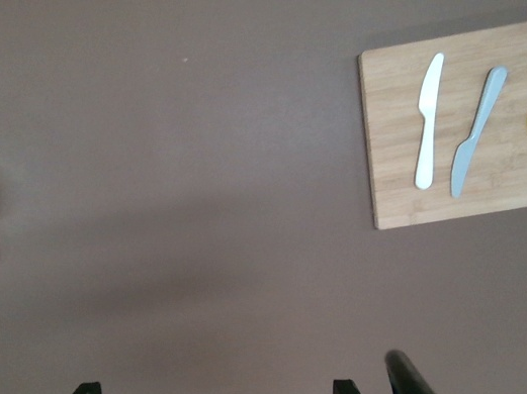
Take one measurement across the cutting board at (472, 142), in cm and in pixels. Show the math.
Physical span ≈ 23.8 cm
Endpoints: (456, 35), (484, 212)
Span in the image = √((484 − 456)² + (212 − 35)²) = 179 px
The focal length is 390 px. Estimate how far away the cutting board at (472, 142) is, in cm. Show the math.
Depth = focal length × physical span / span in the image = 390 × 23.8 / 179 = 51.9 cm
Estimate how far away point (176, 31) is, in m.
0.510
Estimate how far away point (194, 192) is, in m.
0.555
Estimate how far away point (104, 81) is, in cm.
52.4
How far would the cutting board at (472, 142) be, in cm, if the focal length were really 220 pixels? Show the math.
Depth = focal length × physical span / span in the image = 220 × 23.8 / 179 = 29.3 cm
